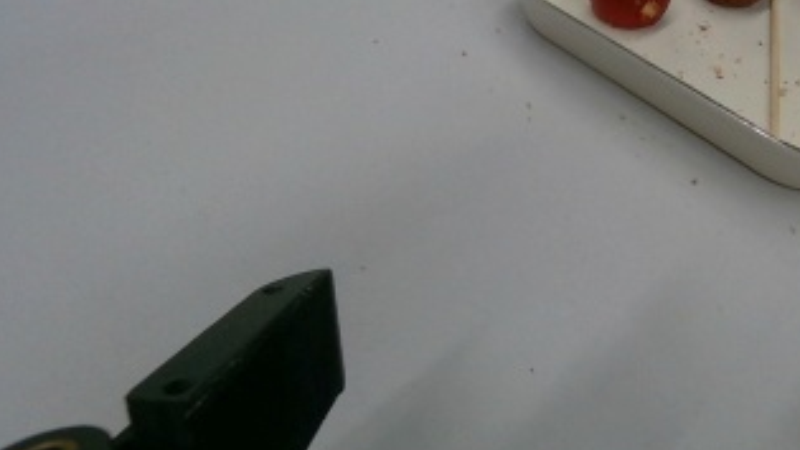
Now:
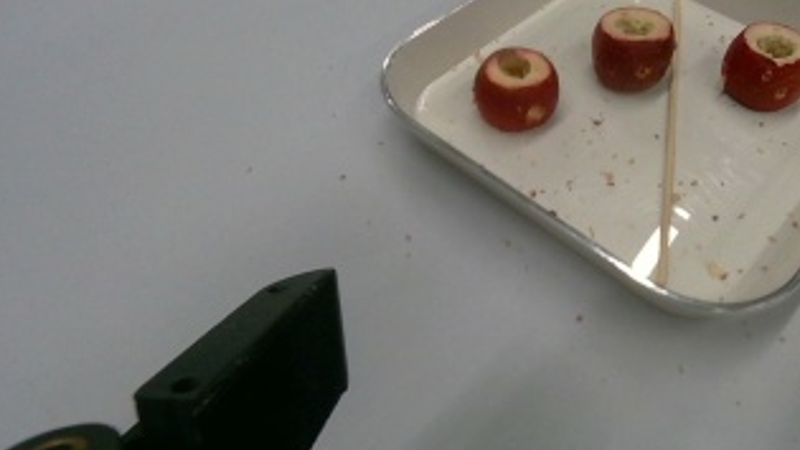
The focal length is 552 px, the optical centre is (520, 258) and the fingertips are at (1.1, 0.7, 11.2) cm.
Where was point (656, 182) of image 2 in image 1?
[762, 79]
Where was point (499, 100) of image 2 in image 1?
out of view
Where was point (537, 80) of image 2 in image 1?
out of view
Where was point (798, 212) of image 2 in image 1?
out of view
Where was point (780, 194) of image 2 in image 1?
out of view
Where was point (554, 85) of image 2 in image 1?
out of view
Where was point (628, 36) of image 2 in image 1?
out of view
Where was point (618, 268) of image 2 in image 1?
[734, 119]
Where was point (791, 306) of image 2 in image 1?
out of view
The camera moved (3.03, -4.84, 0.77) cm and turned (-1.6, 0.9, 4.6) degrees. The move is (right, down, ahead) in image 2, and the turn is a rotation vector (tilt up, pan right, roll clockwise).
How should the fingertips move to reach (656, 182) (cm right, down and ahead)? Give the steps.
Match in image 1: (762, 79)
Lens distortion: small
Without the rotation = (762, 79) rotated by (1.6, -0.9, -4.6) degrees = (738, 44)
Shift in y = 44 − 182 = -138 px
Pixels from centre = 44 − 258 = -214 px
Depth = (focal length × move down − pixels from centre × move ahead) / shift = (552 × (-4.84) − (-214) × 0.77) / (-138) = (-2671.68 − (-164.78)) / (-138) = -2506.9 / (-138) = 18.2 cm
Right of the camera = (x − centre x) × depth / focal length = (656 − 520) × 18.2 / 552 = 4.5 cm
Down from the camera = (y − centre y) × depth / focal length = (182 − 258) × 18.2 / 552 = -2.5 cm
Offset = (right, down, depth) − fingertips = (4.5, -2.5, 18.2) − (1.1, 0.7, 11.2) = (3.4, -3.2, 7.0) cm
Between the fingers? no
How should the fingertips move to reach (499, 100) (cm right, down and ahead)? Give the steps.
Match in image 1: out of view, so can't triangulate
Depth by eye ≈ 18.0 cm
Right of the camera = (x − centre x) × depth / focal length = (499 − 520) × 18.0 / 552 = -0.7 cm
Down from the camera = (y − centre y) × depth / focal length = (100 − 258) × 18.0 / 552 = -5.2 cm
Offset = (right, down, depth) − fingertips = (-0.7, -5.2, 18.0) − (1.1, 0.7, 11.2) = (-1.8, -5.9, 6.8) cm
Between the fingers? no
